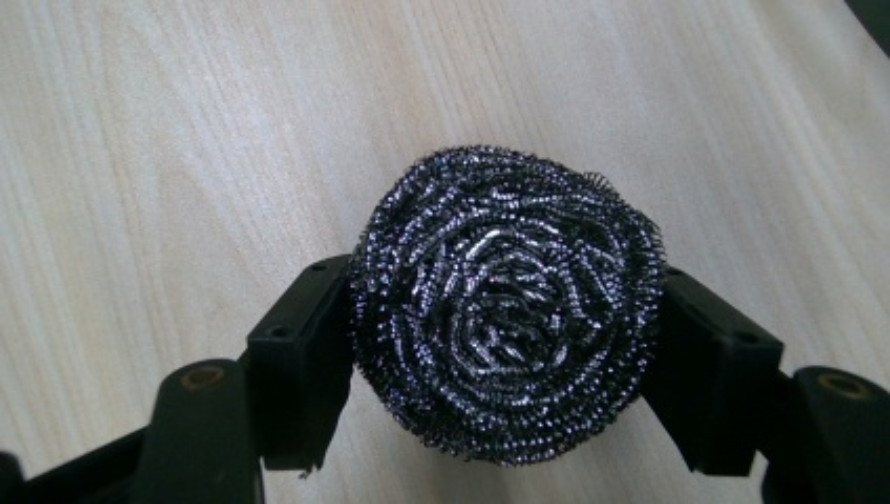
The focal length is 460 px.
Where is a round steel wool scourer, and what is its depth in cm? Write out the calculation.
Position in the image: (509, 263)
Endpoints: (350, 263), (650, 351)
Size in the image = √((650 - 350)² + (351 - 263)²) = 313 px
Real size ≈ 4.7 cm
Depth = focal length · real size / size in the image = 460 · 4.7 / 313 = 6.9 cm
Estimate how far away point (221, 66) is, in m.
0.115
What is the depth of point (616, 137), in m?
0.112
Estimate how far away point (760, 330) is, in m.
0.064
